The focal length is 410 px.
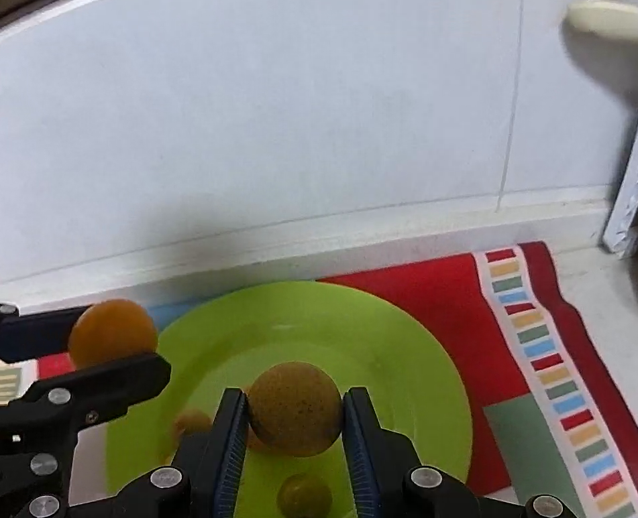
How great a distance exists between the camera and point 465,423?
0.205 meters

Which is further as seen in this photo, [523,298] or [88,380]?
[523,298]

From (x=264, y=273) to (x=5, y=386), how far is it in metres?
0.243

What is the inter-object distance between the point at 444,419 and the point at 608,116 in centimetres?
27.7

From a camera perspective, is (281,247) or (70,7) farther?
(281,247)

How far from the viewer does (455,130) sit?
0.265 meters

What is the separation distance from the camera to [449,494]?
0.066 meters

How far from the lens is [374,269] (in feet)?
1.011

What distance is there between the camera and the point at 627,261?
32.0 centimetres

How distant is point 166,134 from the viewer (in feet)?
0.766

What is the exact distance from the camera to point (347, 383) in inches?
9.79

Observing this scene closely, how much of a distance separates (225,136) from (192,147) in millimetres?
22

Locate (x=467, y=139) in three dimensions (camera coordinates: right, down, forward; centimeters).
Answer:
(10.6, -8.5, 27.1)

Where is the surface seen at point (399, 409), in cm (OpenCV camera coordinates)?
(4.8, 8.7, 22.8)

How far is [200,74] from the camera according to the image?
0.214m

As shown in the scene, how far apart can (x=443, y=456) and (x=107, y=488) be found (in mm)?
202

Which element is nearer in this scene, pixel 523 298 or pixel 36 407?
pixel 36 407
